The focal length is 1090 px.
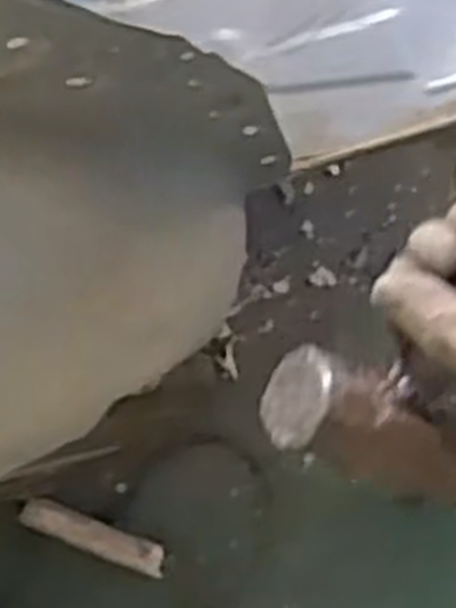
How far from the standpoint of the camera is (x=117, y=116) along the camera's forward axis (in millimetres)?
681

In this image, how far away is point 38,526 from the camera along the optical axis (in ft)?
4.542

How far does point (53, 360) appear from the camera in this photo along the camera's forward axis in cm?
72.5

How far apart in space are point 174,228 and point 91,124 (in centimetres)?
12.3

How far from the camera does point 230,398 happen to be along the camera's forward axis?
1418 mm

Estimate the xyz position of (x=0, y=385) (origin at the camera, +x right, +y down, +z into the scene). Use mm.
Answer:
(-139, 48, 709)

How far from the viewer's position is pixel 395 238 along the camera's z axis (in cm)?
141.1

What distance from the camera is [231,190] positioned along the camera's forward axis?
32.19 inches

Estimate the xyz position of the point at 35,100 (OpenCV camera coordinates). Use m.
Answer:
(-0.111, -0.118, 0.634)

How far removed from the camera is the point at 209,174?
0.789 m

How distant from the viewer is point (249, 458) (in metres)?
1.418

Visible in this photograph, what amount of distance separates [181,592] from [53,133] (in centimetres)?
85.9

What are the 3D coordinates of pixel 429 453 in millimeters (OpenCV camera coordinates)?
(92, 67, 506)

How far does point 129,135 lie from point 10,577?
85.4cm

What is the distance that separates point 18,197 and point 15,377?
116mm

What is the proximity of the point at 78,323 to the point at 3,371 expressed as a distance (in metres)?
0.056

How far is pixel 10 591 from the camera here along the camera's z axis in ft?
4.657
